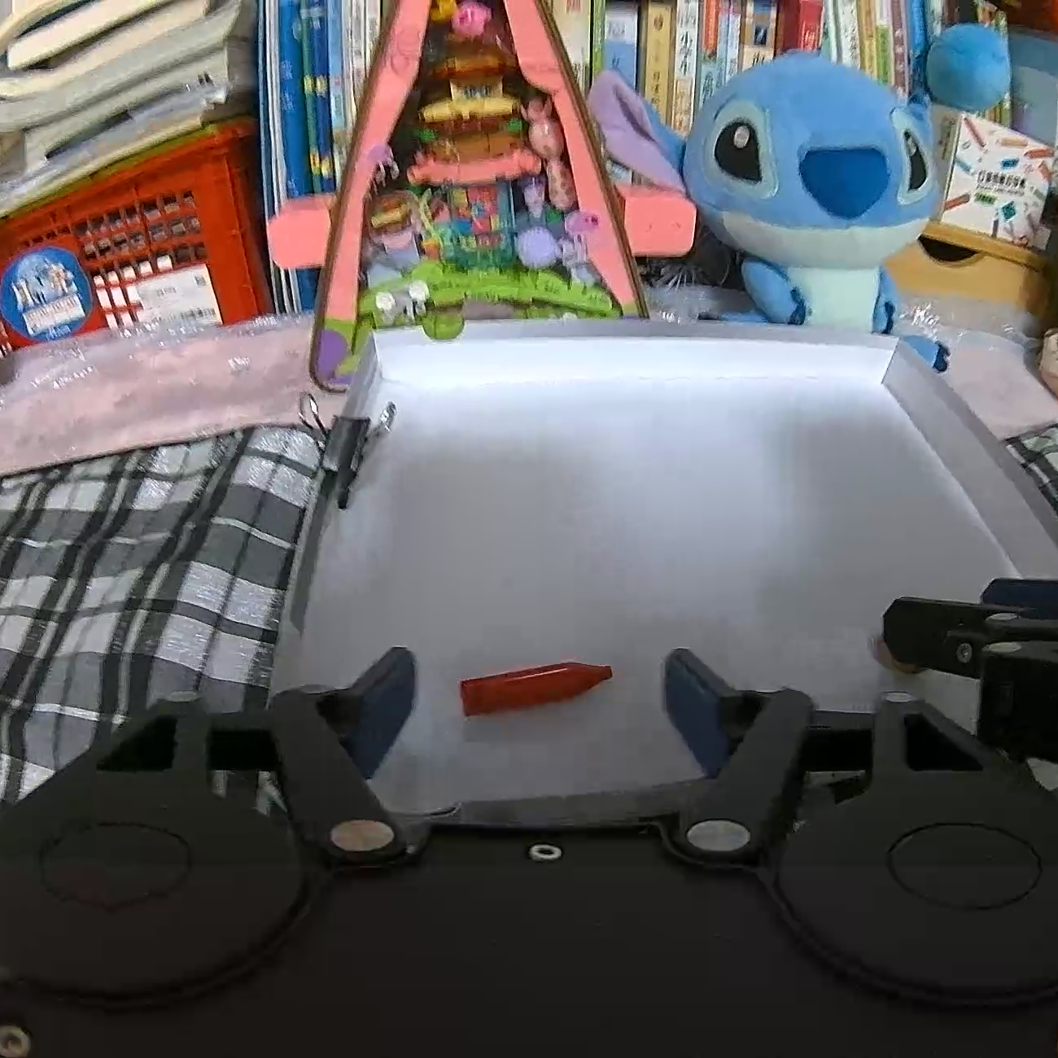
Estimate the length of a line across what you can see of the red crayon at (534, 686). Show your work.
Real size ≈ 4.6 cm
Opposite edges: (460, 700), (612, 673)
Size in the image = √((612 - 460)² + (700 - 673)²) = 154 px
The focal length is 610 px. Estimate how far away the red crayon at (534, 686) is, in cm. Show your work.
Depth = focal length · real size / size in the image = 610 · 4.6 / 154 = 18.2 cm
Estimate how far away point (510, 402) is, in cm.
27.9
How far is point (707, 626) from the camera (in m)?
0.20
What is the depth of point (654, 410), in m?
0.28
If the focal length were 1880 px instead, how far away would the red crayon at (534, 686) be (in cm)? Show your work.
Depth = focal length · real size / size in the image = 1880 · 4.6 / 154 = 56.2 cm
